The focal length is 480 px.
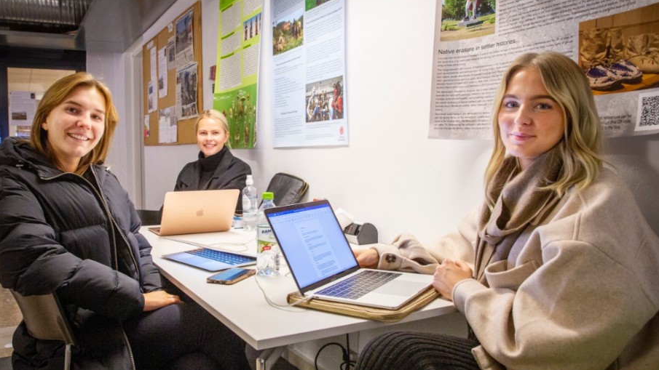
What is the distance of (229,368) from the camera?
5.38 ft

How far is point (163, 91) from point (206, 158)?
218 cm

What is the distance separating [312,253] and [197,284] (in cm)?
38

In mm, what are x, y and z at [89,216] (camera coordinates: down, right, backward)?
(97, -745, -1487)

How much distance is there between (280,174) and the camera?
2.86 meters

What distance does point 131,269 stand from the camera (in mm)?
1583

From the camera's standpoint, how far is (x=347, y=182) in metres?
2.35

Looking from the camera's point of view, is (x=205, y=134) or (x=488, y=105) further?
(x=205, y=134)

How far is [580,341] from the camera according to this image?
0.96 metres

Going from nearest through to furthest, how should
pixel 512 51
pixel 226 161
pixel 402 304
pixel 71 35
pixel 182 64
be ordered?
1. pixel 402 304
2. pixel 512 51
3. pixel 226 161
4. pixel 182 64
5. pixel 71 35

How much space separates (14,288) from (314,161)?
5.16 ft

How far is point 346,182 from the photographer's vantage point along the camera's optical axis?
236 cm

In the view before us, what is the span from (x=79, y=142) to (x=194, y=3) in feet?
9.51

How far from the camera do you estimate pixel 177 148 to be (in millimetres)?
4540

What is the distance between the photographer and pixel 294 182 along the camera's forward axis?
2692mm

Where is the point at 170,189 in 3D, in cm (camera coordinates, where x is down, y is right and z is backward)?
(4, -158, -477)

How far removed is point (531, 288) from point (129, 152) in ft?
21.1

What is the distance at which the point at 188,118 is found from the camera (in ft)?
13.9

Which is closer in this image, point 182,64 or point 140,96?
point 182,64

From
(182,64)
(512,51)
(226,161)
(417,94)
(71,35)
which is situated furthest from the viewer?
(71,35)

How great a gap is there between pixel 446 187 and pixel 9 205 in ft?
4.59

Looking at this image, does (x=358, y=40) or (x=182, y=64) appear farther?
(x=182, y=64)

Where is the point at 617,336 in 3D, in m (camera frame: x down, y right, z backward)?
(0.30, 0.57, -0.97)
